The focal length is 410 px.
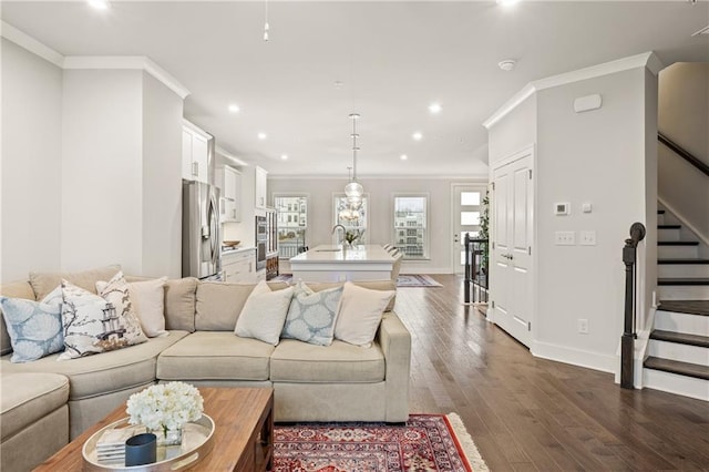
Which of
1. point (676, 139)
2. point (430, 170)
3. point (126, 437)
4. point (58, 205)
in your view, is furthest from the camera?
point (430, 170)

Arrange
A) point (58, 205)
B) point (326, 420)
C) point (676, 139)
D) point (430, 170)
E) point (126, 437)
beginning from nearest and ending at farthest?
point (126, 437), point (326, 420), point (58, 205), point (676, 139), point (430, 170)

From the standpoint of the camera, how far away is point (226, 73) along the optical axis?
13.0 feet

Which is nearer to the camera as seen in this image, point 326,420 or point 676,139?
point 326,420

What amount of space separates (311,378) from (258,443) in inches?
29.0

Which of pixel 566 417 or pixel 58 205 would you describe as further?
pixel 58 205

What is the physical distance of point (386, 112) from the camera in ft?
17.4

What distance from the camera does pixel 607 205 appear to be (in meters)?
3.82

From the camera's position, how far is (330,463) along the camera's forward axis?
2227 millimetres

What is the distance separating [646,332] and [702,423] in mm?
964

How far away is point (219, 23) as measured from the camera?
302 centimetres

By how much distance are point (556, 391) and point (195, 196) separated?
3.87m

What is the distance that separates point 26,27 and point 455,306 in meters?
6.14

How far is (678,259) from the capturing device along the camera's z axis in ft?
14.2

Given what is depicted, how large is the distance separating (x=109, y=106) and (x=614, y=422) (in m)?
4.66

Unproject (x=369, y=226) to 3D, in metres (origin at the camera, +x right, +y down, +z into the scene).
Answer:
(0.41, -0.26, 11.38)

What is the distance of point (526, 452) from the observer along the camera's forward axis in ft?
7.82

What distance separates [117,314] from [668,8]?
4.25m

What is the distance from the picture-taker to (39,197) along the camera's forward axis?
3404 mm

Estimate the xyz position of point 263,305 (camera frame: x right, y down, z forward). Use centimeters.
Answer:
(-65, 49, 296)

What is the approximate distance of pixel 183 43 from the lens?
335 cm

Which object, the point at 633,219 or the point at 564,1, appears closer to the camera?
the point at 564,1

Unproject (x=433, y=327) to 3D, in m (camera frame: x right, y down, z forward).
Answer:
(1.03, 1.18, 5.37)
